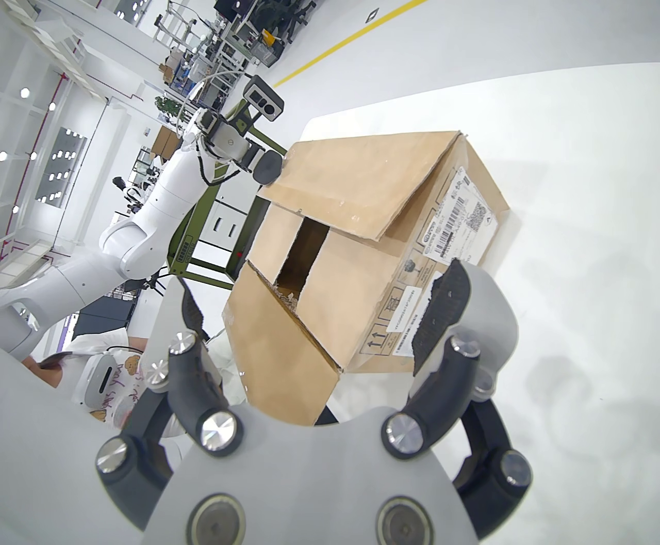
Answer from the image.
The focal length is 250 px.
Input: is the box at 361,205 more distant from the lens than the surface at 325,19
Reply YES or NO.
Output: NO
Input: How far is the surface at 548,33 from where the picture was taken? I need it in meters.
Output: Roughly 0.863 m from the viewpoint.
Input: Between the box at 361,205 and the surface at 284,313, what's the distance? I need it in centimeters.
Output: About 16.4 cm.
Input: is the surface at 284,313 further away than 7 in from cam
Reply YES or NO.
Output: YES
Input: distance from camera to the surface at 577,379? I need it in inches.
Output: Estimated at 8.3 in.
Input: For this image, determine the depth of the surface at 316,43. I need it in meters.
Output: Estimated at 2.886 m.
